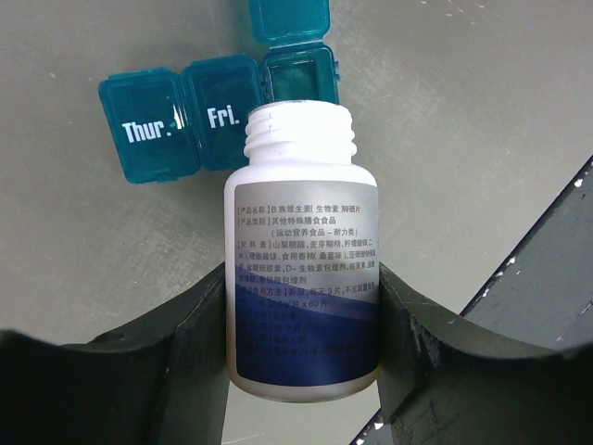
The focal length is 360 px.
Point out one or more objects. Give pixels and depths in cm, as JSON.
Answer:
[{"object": "teal pill box", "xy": [181, 115], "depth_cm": 13.2}, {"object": "pill bottle", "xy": [301, 251], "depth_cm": 9.8}]

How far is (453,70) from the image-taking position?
165mm

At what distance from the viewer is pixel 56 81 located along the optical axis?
0.472 feet

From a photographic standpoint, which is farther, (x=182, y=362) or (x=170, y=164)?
(x=170, y=164)

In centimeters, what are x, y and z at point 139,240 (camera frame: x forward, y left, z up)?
(17.1, 7.7, -0.8)

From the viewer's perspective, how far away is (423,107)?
0.555 ft

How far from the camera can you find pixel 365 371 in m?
0.104

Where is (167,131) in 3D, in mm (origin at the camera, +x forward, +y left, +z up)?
(133, 50, 34)

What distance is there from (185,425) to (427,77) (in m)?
0.163

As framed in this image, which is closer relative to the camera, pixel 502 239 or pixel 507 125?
pixel 507 125

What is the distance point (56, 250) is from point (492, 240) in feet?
0.729

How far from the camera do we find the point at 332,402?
22.3 cm

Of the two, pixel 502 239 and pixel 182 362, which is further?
pixel 502 239

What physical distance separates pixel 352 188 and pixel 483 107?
11.1cm

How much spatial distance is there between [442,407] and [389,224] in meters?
0.125

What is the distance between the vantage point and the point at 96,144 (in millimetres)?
154

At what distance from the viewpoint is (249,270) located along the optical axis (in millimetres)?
102

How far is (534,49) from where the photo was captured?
16.7cm
